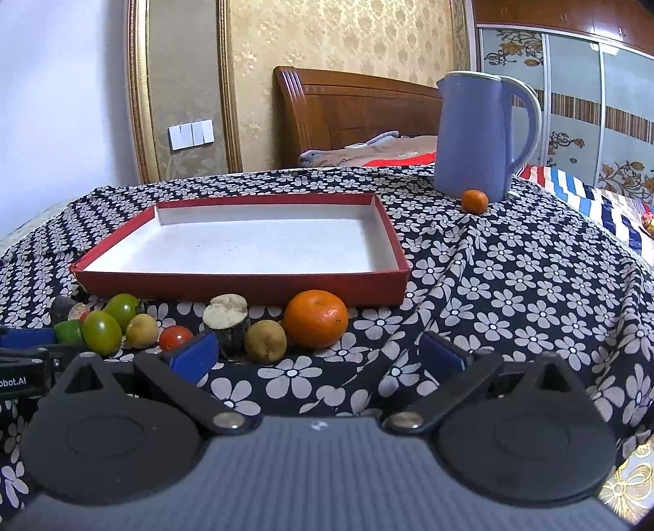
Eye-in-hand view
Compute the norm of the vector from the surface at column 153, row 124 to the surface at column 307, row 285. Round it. 100cm
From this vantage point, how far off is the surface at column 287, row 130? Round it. 127cm
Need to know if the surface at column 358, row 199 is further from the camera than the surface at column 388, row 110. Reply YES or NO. NO
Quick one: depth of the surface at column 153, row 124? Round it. 88cm
